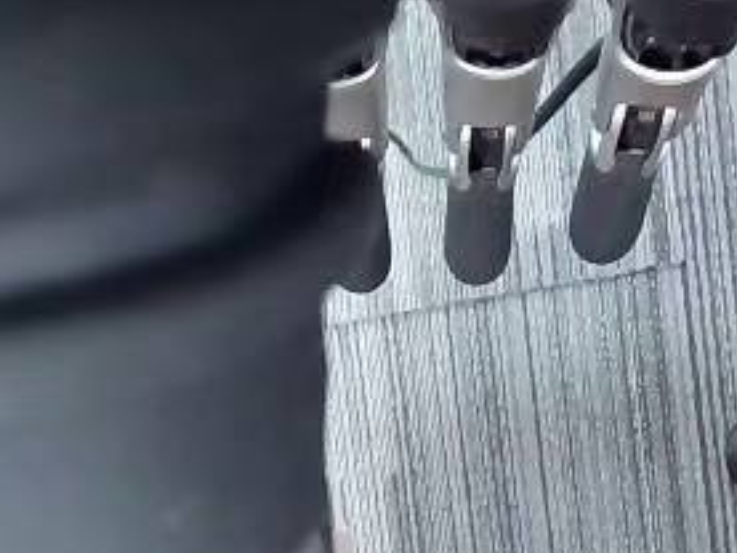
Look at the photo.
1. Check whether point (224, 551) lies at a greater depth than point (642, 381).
No.
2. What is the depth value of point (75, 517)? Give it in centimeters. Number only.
5.4
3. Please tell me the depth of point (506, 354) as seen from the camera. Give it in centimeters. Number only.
61.5
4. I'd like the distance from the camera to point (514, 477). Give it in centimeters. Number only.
59.8
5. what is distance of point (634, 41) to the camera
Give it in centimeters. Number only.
13.7
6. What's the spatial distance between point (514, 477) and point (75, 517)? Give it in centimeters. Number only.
57.7
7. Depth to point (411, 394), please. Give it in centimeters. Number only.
64.2
